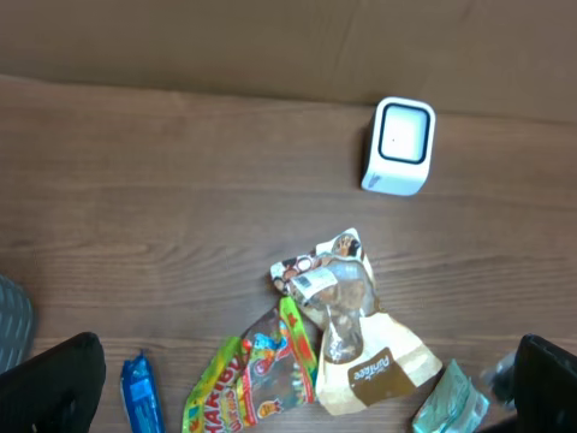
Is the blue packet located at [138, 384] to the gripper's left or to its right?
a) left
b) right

a

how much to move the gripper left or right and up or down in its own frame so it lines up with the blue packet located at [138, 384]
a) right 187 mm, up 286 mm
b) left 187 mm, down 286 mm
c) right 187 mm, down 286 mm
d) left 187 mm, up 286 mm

b

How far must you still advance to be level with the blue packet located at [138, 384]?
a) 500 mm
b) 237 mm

b

